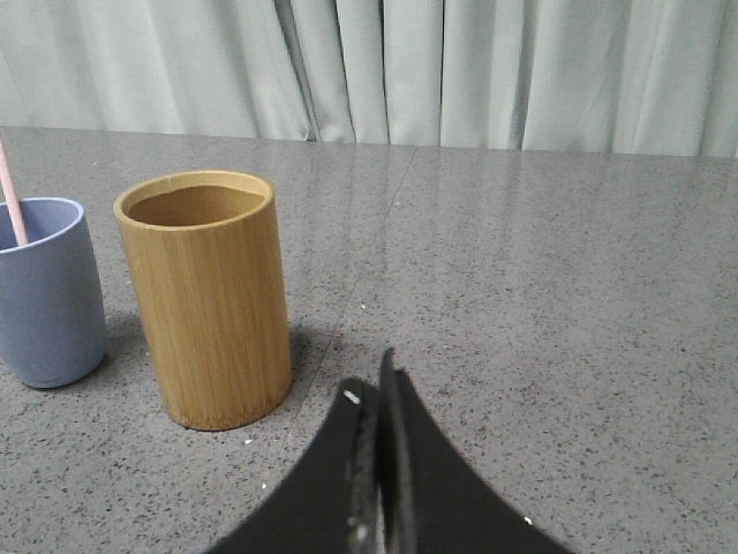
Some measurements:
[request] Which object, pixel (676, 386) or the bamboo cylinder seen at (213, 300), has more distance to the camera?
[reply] pixel (676, 386)
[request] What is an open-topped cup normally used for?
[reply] It is normally used for holding drinks or small items.
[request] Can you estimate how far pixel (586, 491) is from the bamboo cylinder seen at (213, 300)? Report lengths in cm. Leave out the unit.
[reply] 21.2
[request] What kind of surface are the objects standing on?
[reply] They are standing on a speckled grey surface.
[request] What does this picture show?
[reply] A tan cylindrical container and a blue-grey cup with a pink stick in it stand on a speckled grey surface, with a pale curtain behind and a dark gripper at the bottom.
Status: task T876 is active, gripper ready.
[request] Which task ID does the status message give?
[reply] T876
